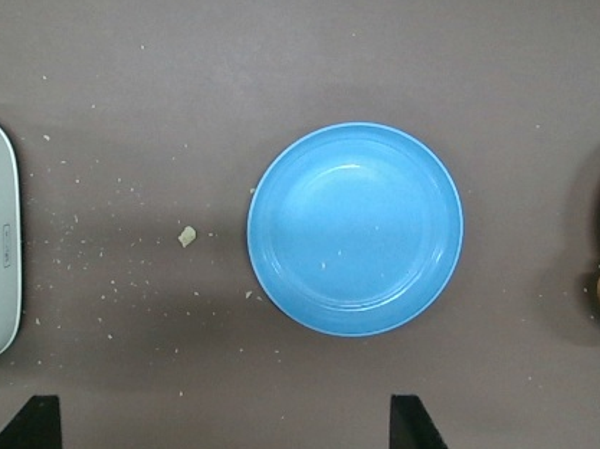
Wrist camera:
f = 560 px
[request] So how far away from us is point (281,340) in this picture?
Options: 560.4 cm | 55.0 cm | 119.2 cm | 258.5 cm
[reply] 55.0 cm
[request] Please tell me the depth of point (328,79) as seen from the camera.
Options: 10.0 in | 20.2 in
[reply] 20.2 in
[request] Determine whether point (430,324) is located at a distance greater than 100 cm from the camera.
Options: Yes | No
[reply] No
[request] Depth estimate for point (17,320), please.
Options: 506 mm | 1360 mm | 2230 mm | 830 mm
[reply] 506 mm
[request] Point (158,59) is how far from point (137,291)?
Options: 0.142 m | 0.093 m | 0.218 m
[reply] 0.218 m
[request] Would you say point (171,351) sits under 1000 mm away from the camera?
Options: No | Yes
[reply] Yes
